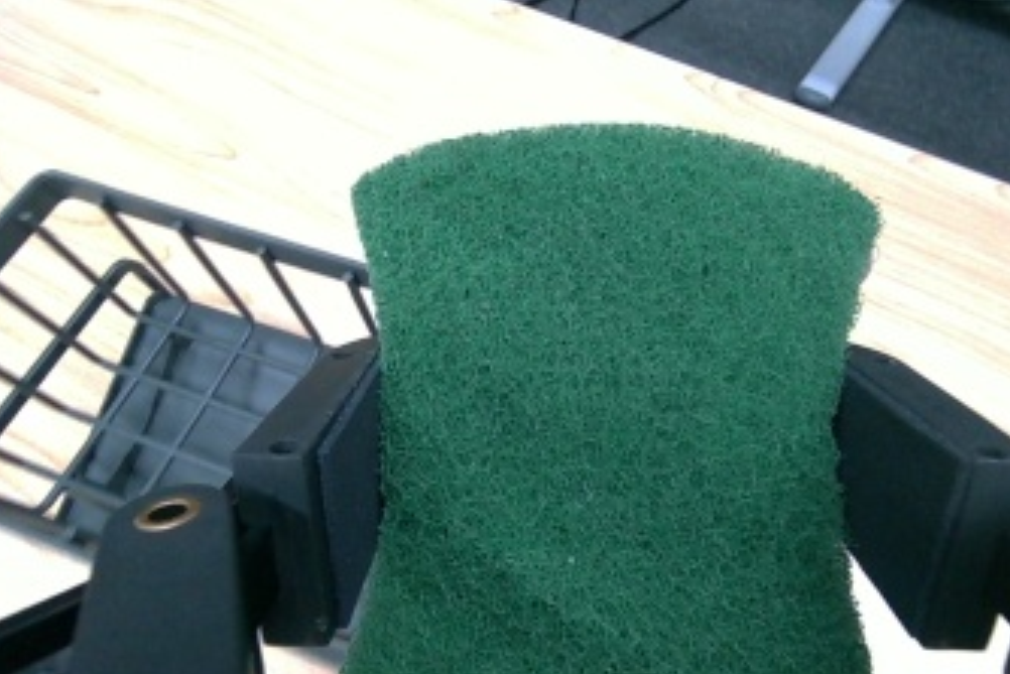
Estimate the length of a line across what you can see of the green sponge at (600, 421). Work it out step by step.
Real size: about 5.7 cm
Opposite edges: (385, 421), (830, 421)
Apparent size = 830 - 385 = 445 px
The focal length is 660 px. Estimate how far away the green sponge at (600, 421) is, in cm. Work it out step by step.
Depth = focal length * real size / apparent size = 660 * 5.7 / 445 = 8.5 cm
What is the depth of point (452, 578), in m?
0.081
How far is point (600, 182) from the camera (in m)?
0.085
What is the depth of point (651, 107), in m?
0.345
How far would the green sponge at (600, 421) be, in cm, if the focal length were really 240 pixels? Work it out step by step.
Depth = focal length * real size / apparent size = 240 * 5.7 / 445 = 3.1 cm
